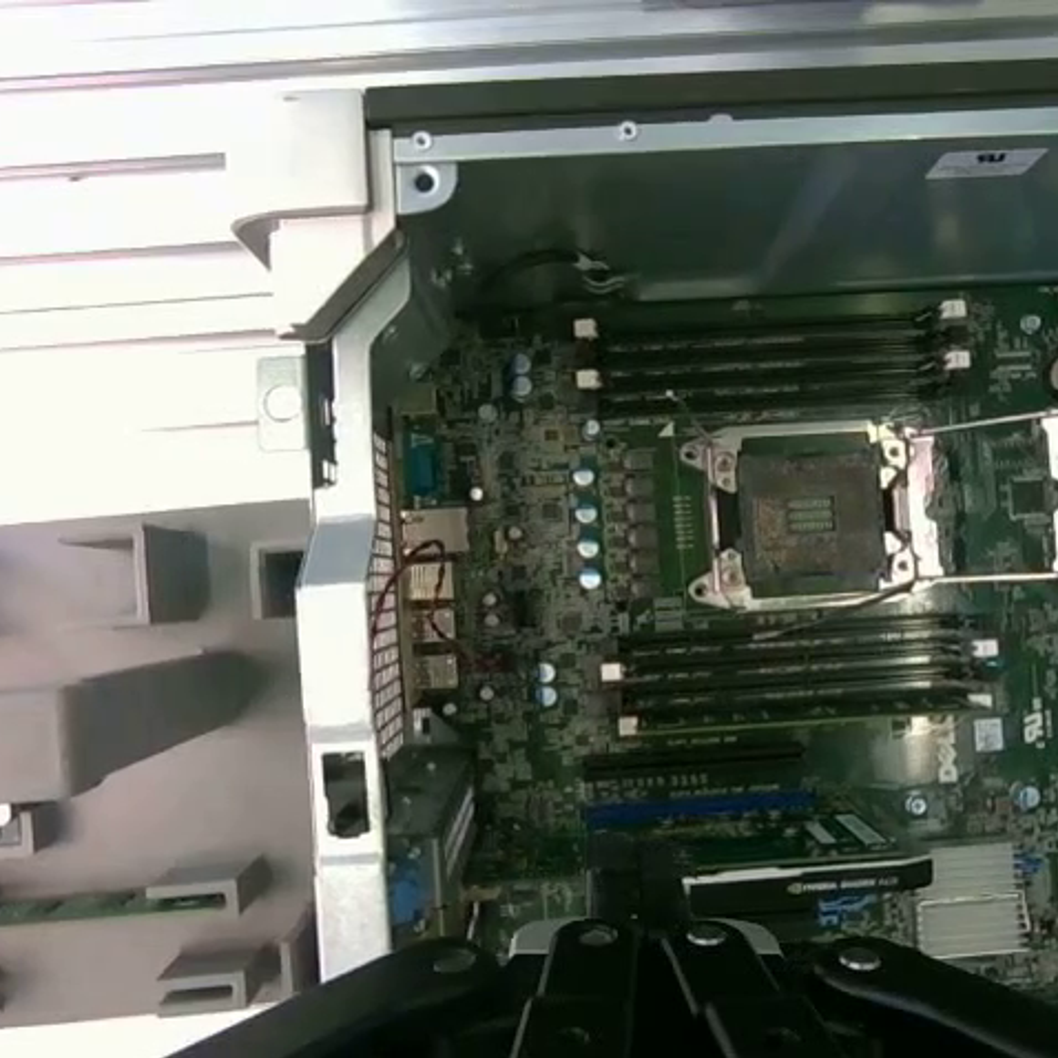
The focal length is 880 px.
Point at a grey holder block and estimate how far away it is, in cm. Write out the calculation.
Location: (169, 563)
Opposite edges: (133, 528), (142, 625)
Span in pixels = √((142 − 133)² + (625 − 528)²) = 97 px
Real span ≈ 3.7 cm
Depth = focal length × real span ÷ span in pixels = 880 × 3.7 ÷ 97 = 33.6 cm
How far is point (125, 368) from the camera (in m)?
0.373
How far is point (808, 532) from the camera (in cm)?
35.6
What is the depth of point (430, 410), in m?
0.355
